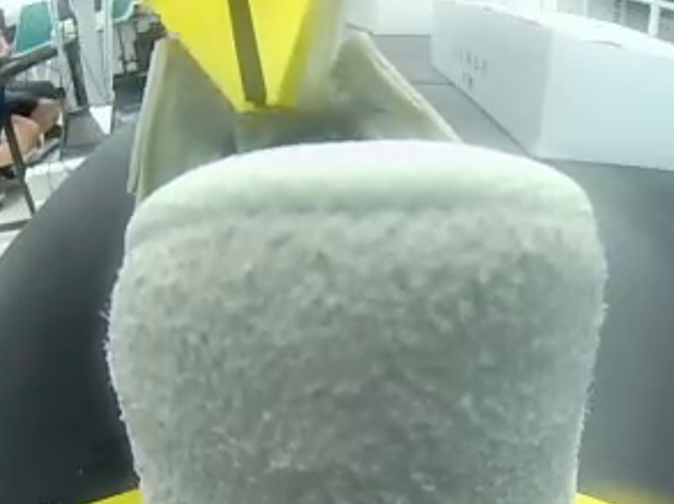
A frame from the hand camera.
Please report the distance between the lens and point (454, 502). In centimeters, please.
5.6 cm.
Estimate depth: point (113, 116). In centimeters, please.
179.9 cm.
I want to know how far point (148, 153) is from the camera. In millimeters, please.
103 mm.
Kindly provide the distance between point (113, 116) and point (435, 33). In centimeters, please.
159.7 cm.
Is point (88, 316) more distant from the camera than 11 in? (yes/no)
No.
